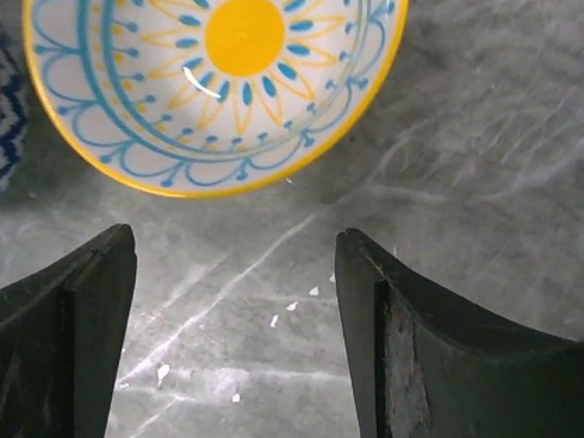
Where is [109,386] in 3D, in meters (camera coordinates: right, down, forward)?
(-0.045, 0.042, 0.138)

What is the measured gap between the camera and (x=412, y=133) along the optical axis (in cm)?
20.1

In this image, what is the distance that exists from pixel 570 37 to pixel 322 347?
141 millimetres

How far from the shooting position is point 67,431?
0.106 m

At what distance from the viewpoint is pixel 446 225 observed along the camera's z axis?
0.659 ft

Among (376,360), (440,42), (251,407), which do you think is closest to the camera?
(376,360)

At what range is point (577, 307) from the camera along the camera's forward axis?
194mm

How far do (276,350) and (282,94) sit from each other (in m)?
0.097

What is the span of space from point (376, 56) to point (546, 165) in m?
0.081

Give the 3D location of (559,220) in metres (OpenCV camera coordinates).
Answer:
(0.091, 0.000, 0.193)

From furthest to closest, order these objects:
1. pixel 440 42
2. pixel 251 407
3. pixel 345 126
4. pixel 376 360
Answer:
pixel 251 407 → pixel 440 42 → pixel 345 126 → pixel 376 360

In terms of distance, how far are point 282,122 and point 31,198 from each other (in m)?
0.122

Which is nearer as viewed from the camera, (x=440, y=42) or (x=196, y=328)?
(x=440, y=42)

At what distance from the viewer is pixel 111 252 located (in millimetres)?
134

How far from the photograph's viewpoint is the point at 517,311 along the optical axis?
7.80 inches

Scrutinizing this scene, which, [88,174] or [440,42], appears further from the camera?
[88,174]

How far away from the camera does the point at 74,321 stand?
4.26 inches

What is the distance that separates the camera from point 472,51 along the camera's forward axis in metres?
0.195

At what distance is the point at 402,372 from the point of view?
0.093 m

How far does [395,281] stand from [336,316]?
111 mm

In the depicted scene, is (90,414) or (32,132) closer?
(90,414)

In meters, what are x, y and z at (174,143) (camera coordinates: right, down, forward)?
(-0.041, -0.026, 0.187)

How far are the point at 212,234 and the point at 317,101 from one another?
0.070m
